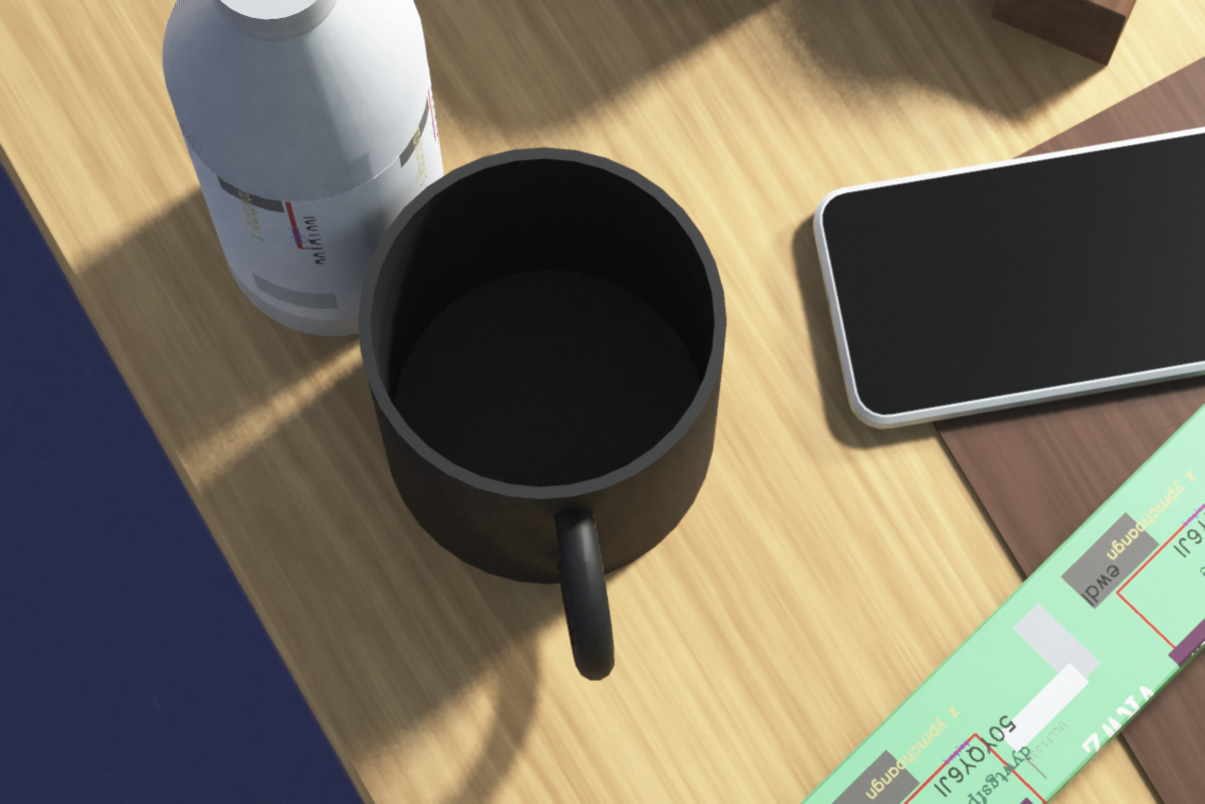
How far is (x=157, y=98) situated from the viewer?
92.8 centimetres

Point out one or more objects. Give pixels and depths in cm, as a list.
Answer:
- mug (546, 370): 90.1 cm

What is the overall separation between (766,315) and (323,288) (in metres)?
0.126

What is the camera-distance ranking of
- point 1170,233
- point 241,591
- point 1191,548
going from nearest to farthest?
point 1191,548
point 1170,233
point 241,591

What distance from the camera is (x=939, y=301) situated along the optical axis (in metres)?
0.900

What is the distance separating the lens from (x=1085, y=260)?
90.3 centimetres

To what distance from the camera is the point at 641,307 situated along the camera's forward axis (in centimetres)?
90.6

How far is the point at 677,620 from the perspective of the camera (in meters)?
0.886

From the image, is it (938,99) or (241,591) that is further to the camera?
(241,591)

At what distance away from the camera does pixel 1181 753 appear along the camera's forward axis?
2.866 ft

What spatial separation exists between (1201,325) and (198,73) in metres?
0.291

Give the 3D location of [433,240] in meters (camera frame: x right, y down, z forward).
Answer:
(-0.043, -0.041, 0.850)

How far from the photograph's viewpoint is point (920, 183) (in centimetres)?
90.9

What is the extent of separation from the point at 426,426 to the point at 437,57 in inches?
4.29

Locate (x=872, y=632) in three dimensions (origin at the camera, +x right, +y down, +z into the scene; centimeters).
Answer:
(7.2, 6.2, 88.5)

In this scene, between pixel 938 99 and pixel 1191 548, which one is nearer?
pixel 1191 548

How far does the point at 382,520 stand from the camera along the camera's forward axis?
2.931 feet

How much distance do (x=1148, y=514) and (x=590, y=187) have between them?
0.548ft
